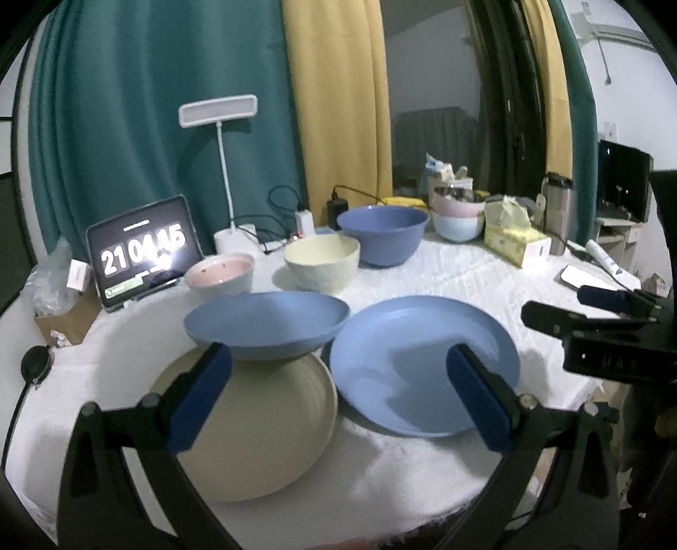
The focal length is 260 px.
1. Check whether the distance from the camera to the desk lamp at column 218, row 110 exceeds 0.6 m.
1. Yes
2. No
2
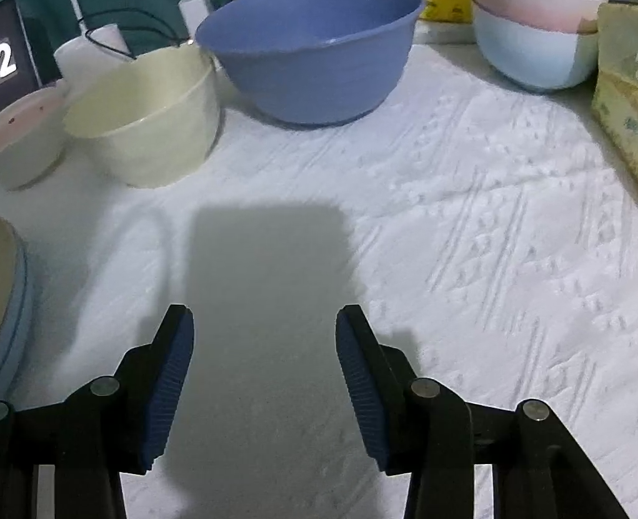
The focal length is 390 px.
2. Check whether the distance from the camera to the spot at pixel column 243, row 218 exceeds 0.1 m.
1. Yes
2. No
1
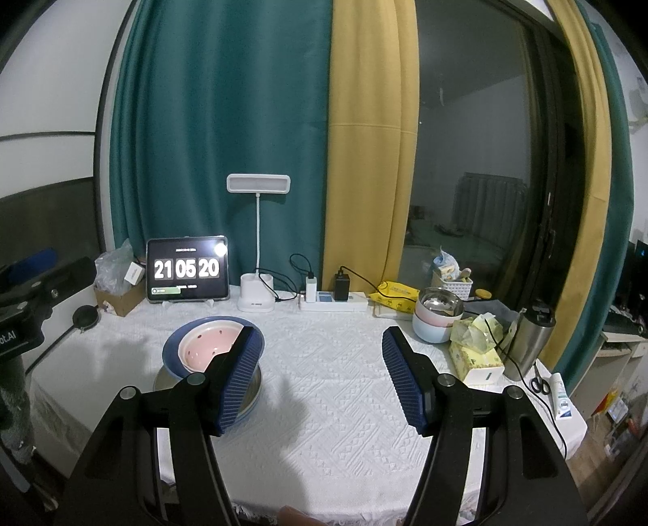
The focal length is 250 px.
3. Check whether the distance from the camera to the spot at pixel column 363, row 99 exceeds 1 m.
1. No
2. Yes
1
